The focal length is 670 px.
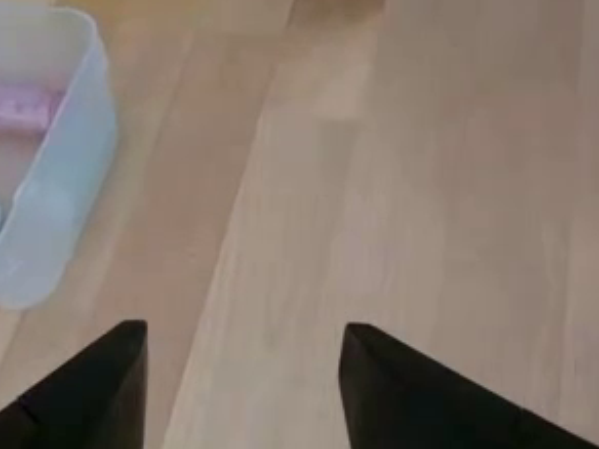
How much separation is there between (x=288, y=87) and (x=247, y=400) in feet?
0.527

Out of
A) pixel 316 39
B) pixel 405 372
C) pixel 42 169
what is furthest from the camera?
pixel 316 39

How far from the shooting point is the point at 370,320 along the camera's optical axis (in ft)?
0.921

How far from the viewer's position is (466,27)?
1.164 feet

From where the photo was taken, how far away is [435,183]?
12.28 inches

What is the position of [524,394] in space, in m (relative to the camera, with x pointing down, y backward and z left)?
(0.064, -0.265, -0.083)

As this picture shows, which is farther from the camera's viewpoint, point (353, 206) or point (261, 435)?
point (353, 206)

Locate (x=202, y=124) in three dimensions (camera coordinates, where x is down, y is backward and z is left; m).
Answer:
(-0.050, -0.333, 0.050)

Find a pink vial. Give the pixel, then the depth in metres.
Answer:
[1,101], 0.320 metres

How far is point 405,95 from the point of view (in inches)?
13.25

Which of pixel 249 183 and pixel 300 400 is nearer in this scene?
pixel 300 400

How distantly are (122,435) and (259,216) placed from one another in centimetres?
22.6

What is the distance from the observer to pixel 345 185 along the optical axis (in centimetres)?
31.3

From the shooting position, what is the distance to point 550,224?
30.0 cm

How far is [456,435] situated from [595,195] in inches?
10.18

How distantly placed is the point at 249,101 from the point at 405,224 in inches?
3.99

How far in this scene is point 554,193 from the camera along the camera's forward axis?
30.7cm

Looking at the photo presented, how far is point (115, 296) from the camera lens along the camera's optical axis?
289mm
